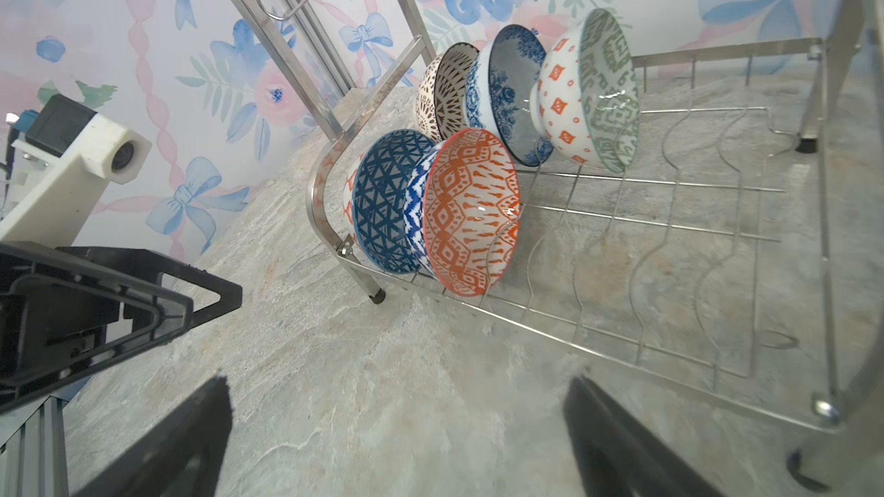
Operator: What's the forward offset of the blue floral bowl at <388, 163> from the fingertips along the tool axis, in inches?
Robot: 7.8
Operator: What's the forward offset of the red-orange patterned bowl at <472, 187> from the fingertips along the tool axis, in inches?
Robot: 8.8
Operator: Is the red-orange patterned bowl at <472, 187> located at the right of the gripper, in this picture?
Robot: yes
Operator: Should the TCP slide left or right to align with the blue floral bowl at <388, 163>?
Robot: left
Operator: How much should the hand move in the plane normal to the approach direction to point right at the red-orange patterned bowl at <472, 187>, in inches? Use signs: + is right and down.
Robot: (2.3, 1.8)
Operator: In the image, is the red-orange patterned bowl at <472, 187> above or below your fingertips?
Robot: above
